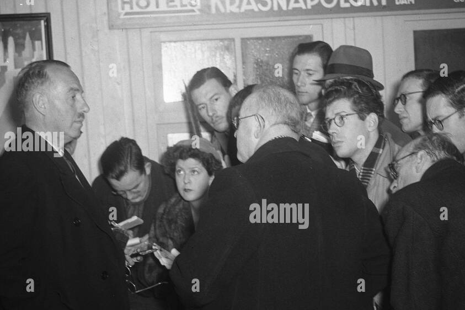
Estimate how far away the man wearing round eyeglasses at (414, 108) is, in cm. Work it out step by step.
Edge pixels: (428, 69), (411, 138)
Physical span ≈ 38.5 cm
Span in pixels = √((428 − 411)² + (138 − 69)²) = 71 px
Focal length ≈ 640 px
Depth = focal length × physical span ÷ span in pixels = 640 × 38.5 ÷ 71 = 347.0 cm
